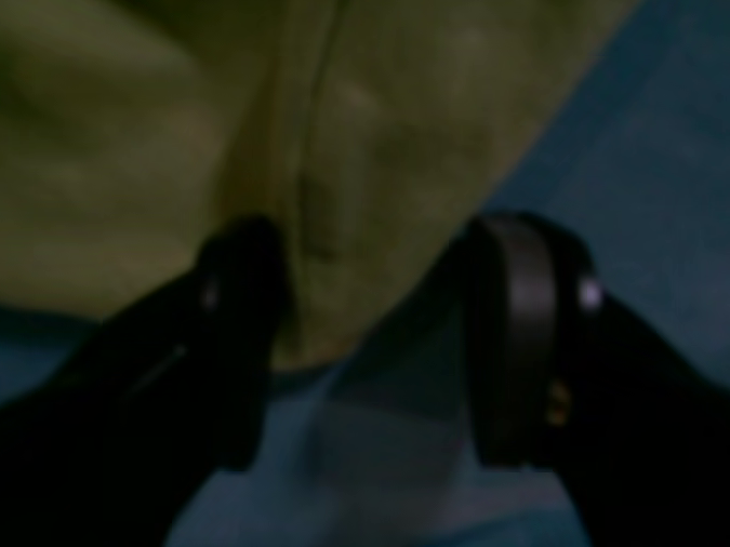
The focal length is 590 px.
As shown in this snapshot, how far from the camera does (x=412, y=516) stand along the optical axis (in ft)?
0.45

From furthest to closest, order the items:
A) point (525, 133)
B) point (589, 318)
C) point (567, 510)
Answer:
1. point (567, 510)
2. point (525, 133)
3. point (589, 318)

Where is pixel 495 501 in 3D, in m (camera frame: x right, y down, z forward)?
(0.030, 0.053, 0.131)

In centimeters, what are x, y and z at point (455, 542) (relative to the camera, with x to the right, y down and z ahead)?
(2.2, 6.5, 13.6)

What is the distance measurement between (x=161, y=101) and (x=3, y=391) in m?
0.09

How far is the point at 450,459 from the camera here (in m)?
0.13

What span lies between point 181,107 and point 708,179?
0.10 metres

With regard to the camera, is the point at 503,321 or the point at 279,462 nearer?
the point at 503,321

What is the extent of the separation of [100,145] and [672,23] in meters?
0.11

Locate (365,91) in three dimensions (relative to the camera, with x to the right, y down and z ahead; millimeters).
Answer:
(0, -30, 100)

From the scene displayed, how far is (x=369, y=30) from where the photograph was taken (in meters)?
0.10

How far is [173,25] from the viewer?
0.11m

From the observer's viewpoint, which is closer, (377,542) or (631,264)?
(631,264)

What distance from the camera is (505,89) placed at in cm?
10.0

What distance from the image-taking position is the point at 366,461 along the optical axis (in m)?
0.14

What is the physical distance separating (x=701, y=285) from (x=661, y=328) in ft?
0.04

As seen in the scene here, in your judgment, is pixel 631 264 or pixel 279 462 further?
pixel 279 462

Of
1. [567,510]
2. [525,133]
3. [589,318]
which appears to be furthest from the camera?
[567,510]

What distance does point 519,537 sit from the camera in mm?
132

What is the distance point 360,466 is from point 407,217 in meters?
0.06

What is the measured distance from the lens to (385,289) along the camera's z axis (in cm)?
10.9

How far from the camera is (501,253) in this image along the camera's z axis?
0.08m
